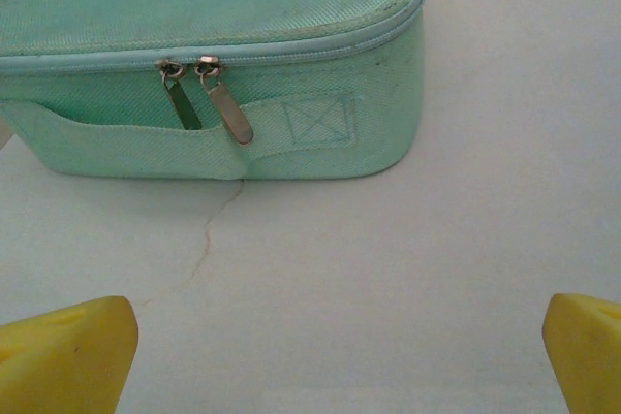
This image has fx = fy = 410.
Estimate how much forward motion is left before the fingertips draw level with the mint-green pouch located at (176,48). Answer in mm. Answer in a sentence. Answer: In the pointing direction, the distance still to close between the jaws and the mint-green pouch located at (176,48) is 104 millimeters.
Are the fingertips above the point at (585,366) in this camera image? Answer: Yes.
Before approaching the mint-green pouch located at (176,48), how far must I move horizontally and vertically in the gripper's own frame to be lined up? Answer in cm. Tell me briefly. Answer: Go 6.7 centimeters to the left and 4.3 centimeters up.
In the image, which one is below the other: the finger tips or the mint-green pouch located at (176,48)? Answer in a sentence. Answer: The finger tips appear below the mint-green pouch located at (176,48) in the image.
